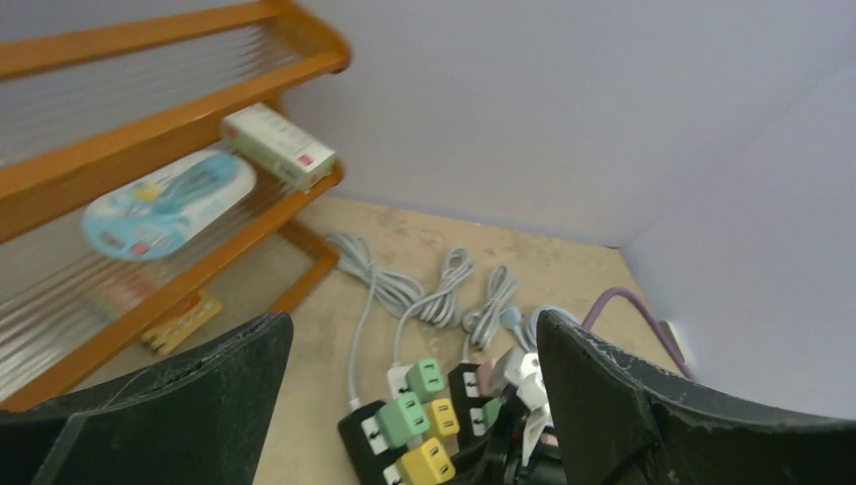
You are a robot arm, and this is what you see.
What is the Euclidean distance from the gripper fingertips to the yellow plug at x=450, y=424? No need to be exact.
38 cm.
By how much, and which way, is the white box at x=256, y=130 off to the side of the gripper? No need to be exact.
Left 18 cm.
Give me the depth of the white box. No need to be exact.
47 cm.
